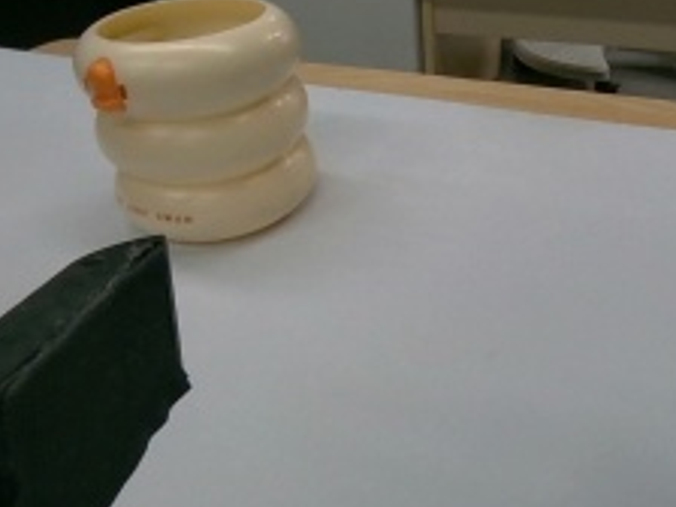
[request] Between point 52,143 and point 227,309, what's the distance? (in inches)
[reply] About 9.4 in apart.
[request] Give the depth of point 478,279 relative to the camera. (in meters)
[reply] Roughly 0.285 m from the viewpoint.
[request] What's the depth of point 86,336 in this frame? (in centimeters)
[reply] That's 7.4 cm.
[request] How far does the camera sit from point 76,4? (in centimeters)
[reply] 117.1 cm from the camera.
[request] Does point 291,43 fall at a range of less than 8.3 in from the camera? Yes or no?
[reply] No
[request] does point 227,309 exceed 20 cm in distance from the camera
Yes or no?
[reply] Yes
